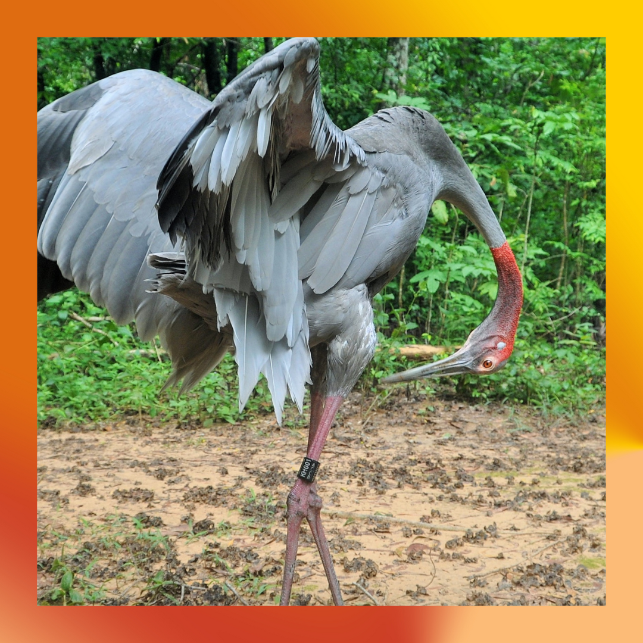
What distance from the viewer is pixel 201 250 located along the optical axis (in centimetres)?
250

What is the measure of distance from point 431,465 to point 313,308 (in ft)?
7.58

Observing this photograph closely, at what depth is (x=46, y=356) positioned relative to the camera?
5852 mm

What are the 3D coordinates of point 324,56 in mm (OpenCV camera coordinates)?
(30, -2402, 6738)

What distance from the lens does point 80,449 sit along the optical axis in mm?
4828

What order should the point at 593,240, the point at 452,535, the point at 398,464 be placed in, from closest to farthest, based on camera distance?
1. the point at 452,535
2. the point at 398,464
3. the point at 593,240

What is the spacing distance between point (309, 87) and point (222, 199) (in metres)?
0.44

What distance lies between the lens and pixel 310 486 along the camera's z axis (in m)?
2.89

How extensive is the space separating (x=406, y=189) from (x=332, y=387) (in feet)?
2.67

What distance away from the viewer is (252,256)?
252cm

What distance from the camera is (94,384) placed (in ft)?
18.5

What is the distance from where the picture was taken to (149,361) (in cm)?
619

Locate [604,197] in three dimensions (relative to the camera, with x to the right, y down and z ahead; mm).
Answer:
(2826, -1242, 7426)

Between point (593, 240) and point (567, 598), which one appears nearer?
point (567, 598)

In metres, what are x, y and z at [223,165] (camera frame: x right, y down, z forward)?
(-0.28, -0.45, 2.14)

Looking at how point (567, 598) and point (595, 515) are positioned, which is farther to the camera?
point (595, 515)

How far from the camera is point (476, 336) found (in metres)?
3.31

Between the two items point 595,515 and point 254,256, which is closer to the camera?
point 254,256

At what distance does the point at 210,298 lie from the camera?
2.75 m

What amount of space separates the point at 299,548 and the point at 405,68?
4.46m

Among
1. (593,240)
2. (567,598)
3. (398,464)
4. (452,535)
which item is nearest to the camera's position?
(567,598)

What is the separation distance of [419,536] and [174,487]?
145 centimetres

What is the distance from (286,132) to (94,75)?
5.30m
